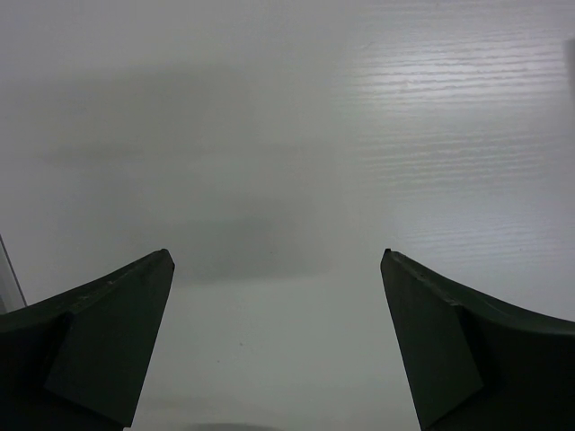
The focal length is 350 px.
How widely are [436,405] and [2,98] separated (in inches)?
11.55

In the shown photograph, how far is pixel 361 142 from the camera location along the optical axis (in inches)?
9.05

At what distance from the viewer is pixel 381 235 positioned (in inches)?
9.86

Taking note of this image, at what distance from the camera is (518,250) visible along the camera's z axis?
251 mm

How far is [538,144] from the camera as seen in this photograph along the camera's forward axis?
0.227 metres

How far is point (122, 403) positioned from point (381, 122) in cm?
20.0

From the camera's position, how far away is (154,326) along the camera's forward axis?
0.133 metres

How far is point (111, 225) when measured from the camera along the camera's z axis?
0.254m

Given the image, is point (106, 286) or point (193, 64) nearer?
point (106, 286)

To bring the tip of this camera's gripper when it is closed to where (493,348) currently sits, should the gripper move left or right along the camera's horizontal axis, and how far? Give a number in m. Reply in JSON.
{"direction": "right", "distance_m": 0.047}

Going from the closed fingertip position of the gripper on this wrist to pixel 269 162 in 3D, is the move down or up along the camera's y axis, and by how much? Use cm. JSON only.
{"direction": "up", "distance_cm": 5.4}

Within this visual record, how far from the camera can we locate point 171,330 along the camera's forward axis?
28.2cm

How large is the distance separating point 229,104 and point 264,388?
9.09 inches

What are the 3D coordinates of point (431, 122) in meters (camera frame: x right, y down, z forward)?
(0.090, -0.060, 0.224)

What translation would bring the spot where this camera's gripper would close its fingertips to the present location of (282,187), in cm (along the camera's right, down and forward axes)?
(0.1, -3.8, 9.2)

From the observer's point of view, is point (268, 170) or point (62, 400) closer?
point (62, 400)

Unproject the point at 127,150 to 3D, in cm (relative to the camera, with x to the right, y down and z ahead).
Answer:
(-11.0, -4.4, 23.6)

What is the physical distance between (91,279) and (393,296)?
23.5 cm

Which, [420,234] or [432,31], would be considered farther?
[420,234]

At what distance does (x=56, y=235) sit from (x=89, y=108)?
100mm

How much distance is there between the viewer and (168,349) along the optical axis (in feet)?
0.946

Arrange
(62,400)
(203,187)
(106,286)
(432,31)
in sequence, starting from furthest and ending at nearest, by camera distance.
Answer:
(203,187) > (432,31) > (106,286) > (62,400)

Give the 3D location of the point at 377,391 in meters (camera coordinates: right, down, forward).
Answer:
(0.073, 0.148, 0.296)

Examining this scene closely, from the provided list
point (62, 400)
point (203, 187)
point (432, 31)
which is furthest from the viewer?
point (203, 187)

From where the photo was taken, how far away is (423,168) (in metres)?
0.234

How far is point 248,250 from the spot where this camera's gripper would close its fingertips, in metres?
0.111

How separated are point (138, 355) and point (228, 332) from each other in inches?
6.63
